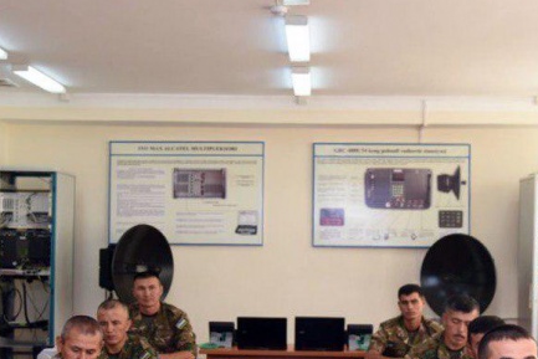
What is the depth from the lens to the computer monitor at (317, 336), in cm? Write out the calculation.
Edges: (294, 333), (346, 334)
Physical size parallel to the image plane ≈ 42.0 cm
Size in pixels = √((346 - 294)² + (334 - 333)²) = 52 px
Focal length ≈ 770 px
Depth = focal length · physical size / size in pixels = 770 · 42.0 / 52 = 621.9 cm
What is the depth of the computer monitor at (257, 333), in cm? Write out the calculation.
Edges: (235, 333), (287, 334)
Physical size parallel to the image plane ≈ 41.8 cm
Size in pixels = √((287 - 235)² + (334 - 333)²) = 52 px
Depth = focal length · physical size / size in pixels = 770 · 41.8 / 52 = 619.0 cm
